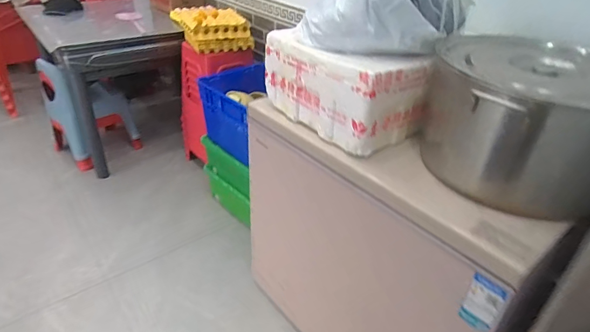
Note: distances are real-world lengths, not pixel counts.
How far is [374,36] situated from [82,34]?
5.452ft

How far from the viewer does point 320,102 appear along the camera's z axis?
3.447ft

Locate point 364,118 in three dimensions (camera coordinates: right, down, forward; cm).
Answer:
(16.5, -11.4, 94.0)

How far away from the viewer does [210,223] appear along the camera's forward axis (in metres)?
2.080

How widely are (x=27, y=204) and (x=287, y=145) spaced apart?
1.618 m

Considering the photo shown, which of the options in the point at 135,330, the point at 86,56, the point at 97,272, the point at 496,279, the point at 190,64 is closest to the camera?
the point at 496,279

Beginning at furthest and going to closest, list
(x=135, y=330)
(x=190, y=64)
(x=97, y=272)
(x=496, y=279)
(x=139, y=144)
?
(x=139, y=144) → (x=190, y=64) → (x=97, y=272) → (x=135, y=330) → (x=496, y=279)

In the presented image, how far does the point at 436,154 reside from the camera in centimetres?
105.0

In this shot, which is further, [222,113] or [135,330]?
[222,113]

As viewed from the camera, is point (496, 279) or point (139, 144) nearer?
point (496, 279)

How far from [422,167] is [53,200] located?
6.272 feet

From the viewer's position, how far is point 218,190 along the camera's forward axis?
208.8cm

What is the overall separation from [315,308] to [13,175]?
6.425ft

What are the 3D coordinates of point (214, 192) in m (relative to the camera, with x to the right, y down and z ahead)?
(-0.436, 0.141, 2.135)

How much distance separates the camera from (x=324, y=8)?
1.004 meters

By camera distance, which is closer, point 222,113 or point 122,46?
point 222,113

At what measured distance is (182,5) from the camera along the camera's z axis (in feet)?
8.157

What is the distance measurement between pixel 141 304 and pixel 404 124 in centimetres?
122.7

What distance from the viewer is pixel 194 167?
2.369 m

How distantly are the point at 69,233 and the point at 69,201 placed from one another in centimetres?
25.4

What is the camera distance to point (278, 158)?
49.60 inches

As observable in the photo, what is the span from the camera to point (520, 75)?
0.907 metres

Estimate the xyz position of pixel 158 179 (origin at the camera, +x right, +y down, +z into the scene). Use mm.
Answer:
(-779, 78, 2250)
